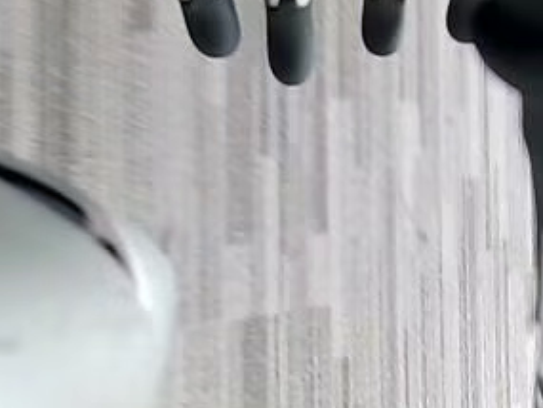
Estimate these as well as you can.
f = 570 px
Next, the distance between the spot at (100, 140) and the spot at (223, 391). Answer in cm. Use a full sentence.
Taking depth into account, the spot at (100, 140) and the spot at (223, 391) are 30.2 centimeters apart.
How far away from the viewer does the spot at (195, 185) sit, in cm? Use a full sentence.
In camera coordinates, the spot at (195, 185) has a depth of 64.2 centimeters.
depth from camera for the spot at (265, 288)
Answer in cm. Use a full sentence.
The camera is separated from the spot at (265, 288) by 68.7 centimeters.
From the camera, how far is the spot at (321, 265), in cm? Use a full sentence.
The spot at (321, 265) sits 72.1 centimeters from the camera.
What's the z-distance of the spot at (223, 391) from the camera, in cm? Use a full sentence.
From where the picture was taken, the spot at (223, 391) is about 66.6 centimeters away.
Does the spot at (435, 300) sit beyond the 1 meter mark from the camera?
Nope
